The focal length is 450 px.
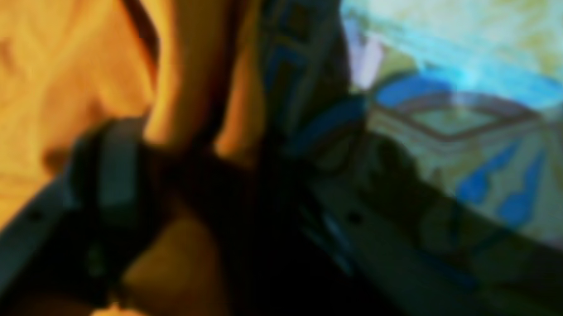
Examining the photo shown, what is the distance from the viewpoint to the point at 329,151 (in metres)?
0.103

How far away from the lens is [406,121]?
0.100 meters

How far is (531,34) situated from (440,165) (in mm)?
27

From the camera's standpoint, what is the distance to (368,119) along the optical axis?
4.04 inches

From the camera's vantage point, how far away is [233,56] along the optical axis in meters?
0.096

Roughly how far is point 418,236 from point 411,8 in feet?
0.151

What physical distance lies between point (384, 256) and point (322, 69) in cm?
4.7

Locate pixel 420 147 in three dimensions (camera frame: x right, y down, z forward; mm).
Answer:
(27, -2, 99)

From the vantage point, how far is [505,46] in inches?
3.54

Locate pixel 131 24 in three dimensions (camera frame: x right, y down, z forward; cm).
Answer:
(-3.7, -3.3, 10.7)

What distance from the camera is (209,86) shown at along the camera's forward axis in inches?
3.74

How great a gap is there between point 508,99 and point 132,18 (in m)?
0.081

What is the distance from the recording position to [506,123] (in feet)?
0.301

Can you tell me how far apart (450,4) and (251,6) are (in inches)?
1.45

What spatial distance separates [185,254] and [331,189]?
3.3cm

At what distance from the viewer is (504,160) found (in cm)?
9.3

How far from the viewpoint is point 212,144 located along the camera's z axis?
0.097 metres

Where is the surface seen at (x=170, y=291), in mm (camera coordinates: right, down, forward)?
(-21, 26, 83)
